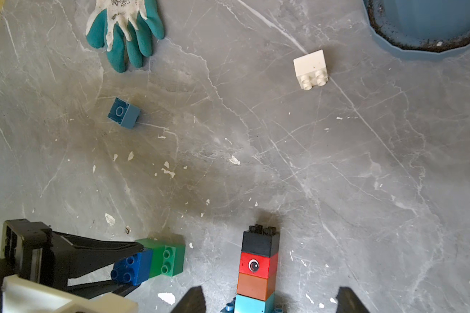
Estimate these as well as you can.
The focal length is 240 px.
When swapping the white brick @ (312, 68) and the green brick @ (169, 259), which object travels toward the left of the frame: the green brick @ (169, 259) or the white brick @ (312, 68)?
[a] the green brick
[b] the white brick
b
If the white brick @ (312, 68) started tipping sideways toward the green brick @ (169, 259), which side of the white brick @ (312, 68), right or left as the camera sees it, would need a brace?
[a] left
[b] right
a
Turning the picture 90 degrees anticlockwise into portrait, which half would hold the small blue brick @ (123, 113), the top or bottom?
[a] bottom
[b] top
a
